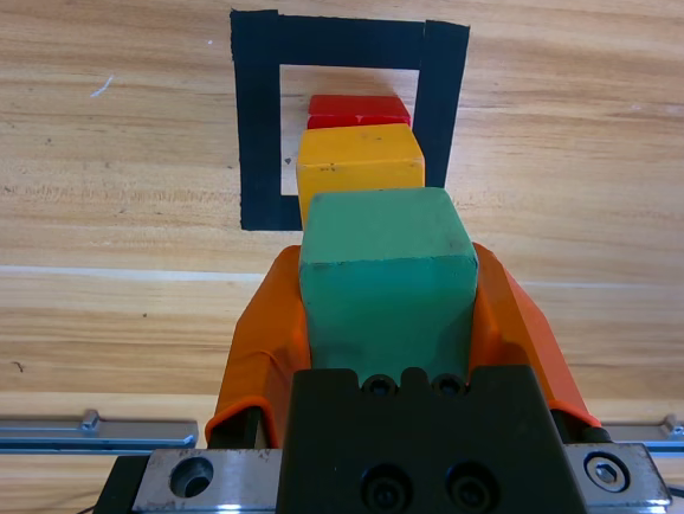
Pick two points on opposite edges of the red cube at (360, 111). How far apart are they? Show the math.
Physical span ≈ 4.0 cm
Endpoints: (308, 111), (407, 111)
Apparent span = 407 - 308 = 99 px
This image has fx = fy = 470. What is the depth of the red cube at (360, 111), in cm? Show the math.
Depth = focal length · physical span / apparent span = 470 · 4.0 / 99 = 19.0 cm
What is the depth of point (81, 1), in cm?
19.0
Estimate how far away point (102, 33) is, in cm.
19.6
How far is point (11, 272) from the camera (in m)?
0.25
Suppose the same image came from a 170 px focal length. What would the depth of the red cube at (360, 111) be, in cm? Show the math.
Depth = focal length · physical span / apparent span = 170 · 4.0 / 99 = 6.9 cm
